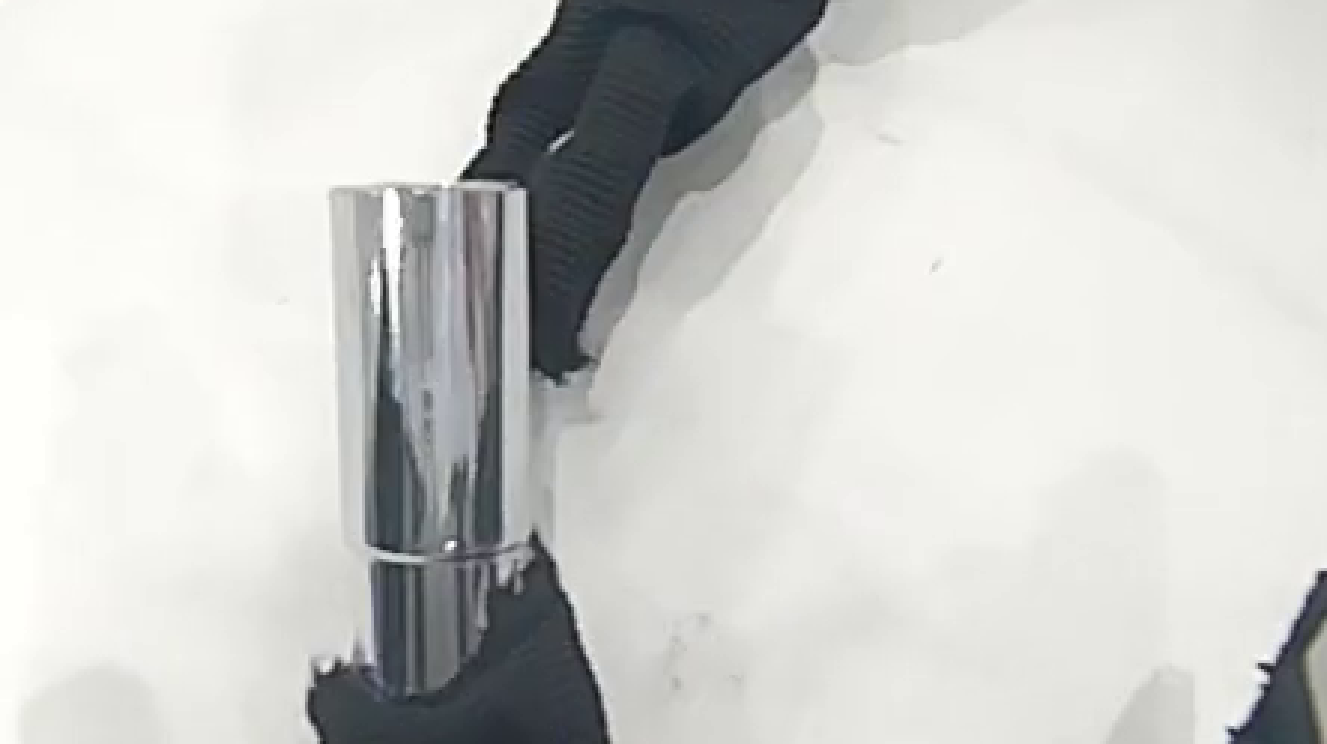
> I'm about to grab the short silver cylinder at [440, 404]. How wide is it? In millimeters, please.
17 mm
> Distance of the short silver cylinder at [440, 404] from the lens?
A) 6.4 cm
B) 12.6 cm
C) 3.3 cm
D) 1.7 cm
B) 12.6 cm
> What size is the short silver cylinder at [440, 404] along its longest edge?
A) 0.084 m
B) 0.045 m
B) 0.045 m
